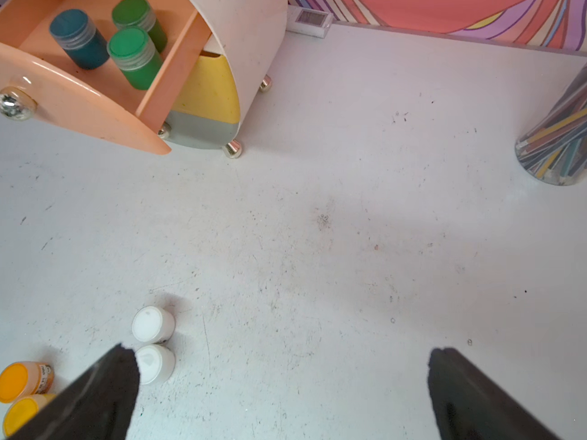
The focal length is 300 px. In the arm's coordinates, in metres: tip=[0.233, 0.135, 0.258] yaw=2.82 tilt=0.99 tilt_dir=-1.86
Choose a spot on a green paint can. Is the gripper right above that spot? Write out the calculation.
Green paint can: pixel (132, 51)
Spot straight below the gripper: (300, 377)
Gap right in the picture ≈ -0.129 m
Gap up in the picture ≈ 0.209 m
Picture right, in the arm's axes = (cos(yaw), sin(yaw)) = (cos(2.82), sin(2.82)) = (-0.949, 0.316)
Picture up, in the arm's axes = (-sin(yaw), cos(yaw)) = (-0.316, -0.949)
Move = gap right * picture right + gap up * picture up = -0.129 * (-0.949, 0.316) + 0.209 * (-0.316, -0.949) = (0.056, -0.239) m
Goal = tip + move = (0.233, 0.135) + (0.056, -0.239) = (0.289, -0.104) m
Distance to move = sqrt(0.056^2 + (-0.239)^2) = 0.245 m
Lined up (within 0.02 m)? 0.245 >= 0.02, so no
